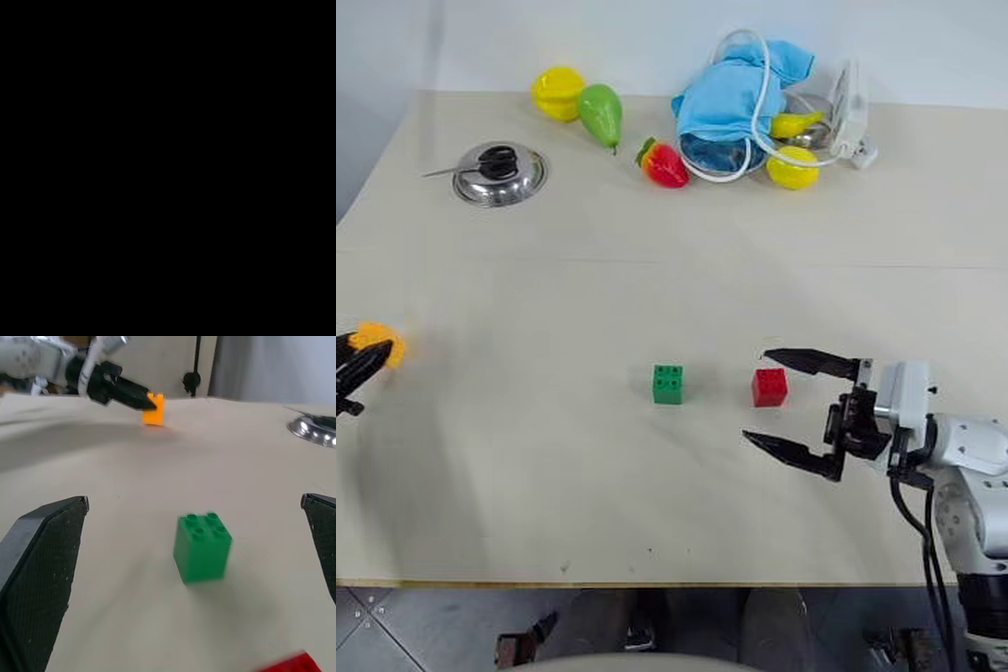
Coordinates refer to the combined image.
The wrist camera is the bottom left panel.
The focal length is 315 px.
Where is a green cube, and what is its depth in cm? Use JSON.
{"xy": [203, 546], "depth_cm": 21.4}
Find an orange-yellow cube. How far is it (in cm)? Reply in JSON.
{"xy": [154, 408], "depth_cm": 49.3}
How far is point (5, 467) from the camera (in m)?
0.360
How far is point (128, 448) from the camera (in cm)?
43.4
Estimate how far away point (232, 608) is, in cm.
21.6
